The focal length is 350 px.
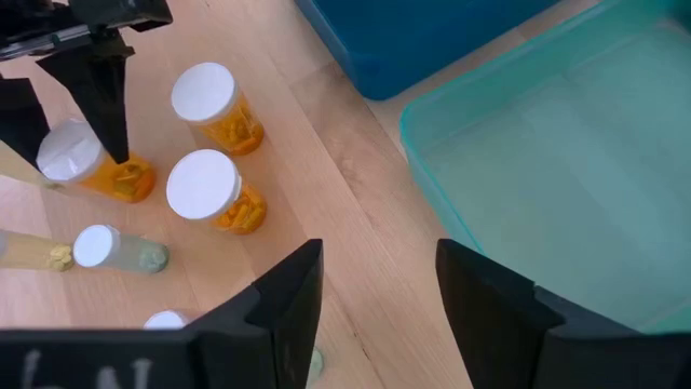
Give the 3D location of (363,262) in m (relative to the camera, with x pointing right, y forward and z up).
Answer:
(0.012, 0.242, -0.046)

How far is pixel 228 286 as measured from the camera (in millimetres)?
250

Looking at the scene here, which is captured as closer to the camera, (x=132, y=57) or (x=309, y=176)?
(x=309, y=176)

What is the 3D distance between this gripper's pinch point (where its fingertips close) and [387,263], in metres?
0.135

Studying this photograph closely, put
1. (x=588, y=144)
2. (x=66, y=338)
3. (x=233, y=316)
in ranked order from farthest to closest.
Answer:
(x=588, y=144), (x=233, y=316), (x=66, y=338)

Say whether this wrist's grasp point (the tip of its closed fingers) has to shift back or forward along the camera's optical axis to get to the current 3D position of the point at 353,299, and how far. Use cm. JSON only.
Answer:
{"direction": "forward", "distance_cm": 12.6}

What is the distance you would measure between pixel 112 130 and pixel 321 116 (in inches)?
5.71

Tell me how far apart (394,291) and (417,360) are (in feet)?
0.145

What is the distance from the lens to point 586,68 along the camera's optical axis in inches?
10.37

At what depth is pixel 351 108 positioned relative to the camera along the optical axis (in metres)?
0.280

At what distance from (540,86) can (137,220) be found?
0.330m

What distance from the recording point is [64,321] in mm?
258

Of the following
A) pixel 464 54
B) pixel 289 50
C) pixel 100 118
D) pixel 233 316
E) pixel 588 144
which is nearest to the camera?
pixel 233 316

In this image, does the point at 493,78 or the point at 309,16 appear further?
the point at 309,16

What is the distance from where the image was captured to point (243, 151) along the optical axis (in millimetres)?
276

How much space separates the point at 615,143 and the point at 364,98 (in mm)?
184

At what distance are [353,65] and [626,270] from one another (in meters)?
0.221

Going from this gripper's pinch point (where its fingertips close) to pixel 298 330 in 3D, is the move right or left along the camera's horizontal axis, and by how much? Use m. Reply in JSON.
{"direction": "left", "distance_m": 0.021}

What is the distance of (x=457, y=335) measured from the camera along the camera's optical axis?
9.0cm

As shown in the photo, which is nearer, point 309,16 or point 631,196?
point 631,196

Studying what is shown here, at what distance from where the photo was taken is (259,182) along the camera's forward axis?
271 millimetres

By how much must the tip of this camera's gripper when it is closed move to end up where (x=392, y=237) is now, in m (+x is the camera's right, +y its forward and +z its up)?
(0.022, 0.136, -0.011)

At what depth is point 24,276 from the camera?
0.274 m

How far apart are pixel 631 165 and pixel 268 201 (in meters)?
0.258

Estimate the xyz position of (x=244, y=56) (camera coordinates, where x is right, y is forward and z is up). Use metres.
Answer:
(-0.090, 0.310, 0.124)

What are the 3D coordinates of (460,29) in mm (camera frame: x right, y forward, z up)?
(79, 238, 114)

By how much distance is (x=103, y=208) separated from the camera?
283 millimetres
